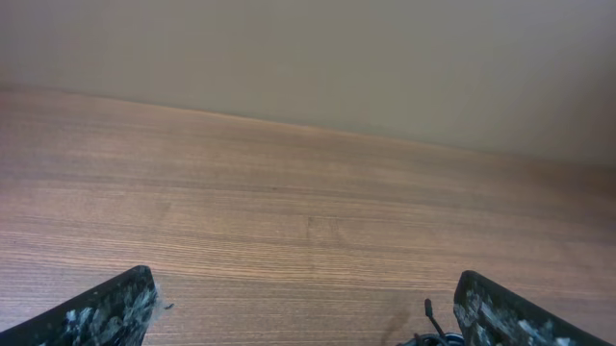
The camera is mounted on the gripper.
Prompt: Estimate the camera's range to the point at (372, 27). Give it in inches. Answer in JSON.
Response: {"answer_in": 21.8}

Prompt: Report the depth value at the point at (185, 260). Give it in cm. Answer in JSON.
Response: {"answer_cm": 29.9}

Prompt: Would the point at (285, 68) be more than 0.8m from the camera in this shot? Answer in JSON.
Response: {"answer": false}

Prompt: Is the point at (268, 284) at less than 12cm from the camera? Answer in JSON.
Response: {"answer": false}

